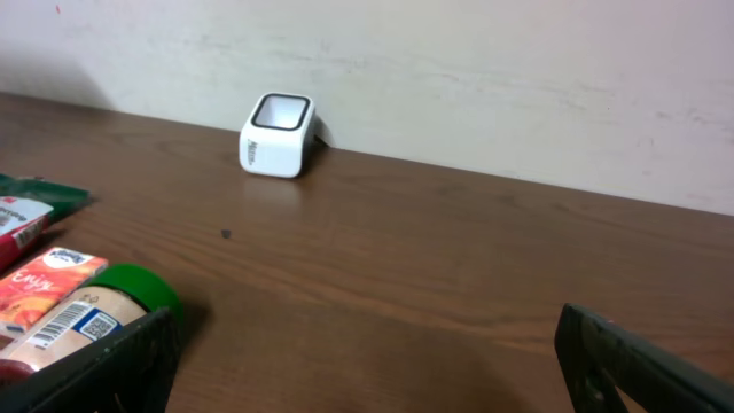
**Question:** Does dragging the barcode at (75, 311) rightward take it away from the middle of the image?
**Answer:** no

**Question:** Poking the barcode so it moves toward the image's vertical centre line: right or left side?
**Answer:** left

